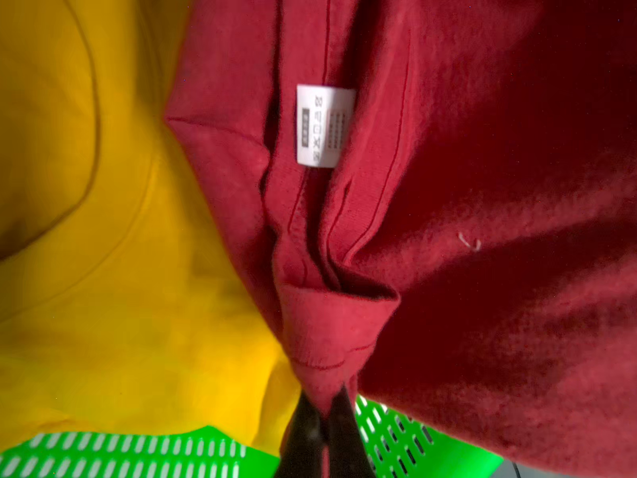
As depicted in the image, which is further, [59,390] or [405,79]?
[59,390]

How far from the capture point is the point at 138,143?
0.100 m

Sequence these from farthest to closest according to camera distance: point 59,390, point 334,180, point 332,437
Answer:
point 59,390
point 334,180
point 332,437

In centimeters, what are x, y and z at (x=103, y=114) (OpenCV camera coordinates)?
(-7.4, -4.0, 9.4)

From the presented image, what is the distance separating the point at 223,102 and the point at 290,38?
27mm

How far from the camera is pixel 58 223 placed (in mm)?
99

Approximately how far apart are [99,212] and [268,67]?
80 mm

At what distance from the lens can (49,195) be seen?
9.7 cm

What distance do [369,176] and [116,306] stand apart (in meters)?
0.112

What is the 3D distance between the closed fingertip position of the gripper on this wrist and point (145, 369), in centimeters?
8.4

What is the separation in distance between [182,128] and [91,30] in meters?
0.047

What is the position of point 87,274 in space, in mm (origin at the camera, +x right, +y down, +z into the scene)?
(-89, 13, 107)

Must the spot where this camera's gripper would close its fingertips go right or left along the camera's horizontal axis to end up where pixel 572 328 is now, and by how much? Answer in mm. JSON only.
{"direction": "right", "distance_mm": 67}

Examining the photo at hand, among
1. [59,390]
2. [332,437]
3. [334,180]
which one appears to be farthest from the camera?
[59,390]

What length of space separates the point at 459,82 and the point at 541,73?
0.070ft

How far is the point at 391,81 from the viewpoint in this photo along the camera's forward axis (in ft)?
0.267

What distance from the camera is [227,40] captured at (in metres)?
0.077

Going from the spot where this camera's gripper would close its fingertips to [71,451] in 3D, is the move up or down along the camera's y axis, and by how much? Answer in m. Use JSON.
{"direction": "down", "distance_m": 0.042}

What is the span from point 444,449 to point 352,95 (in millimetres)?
202

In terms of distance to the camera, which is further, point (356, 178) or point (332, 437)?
point (356, 178)

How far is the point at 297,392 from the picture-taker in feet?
0.489

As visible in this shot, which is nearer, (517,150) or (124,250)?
(517,150)

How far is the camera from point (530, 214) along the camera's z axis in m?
0.076

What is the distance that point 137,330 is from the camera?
0.117m

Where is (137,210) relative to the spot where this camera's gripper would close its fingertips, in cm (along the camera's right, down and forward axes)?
(-7.3, -5.9, 1.0)

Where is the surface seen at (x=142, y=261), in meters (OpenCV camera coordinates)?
(-0.072, 0.009, 0.112)

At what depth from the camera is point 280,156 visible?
0.301 ft
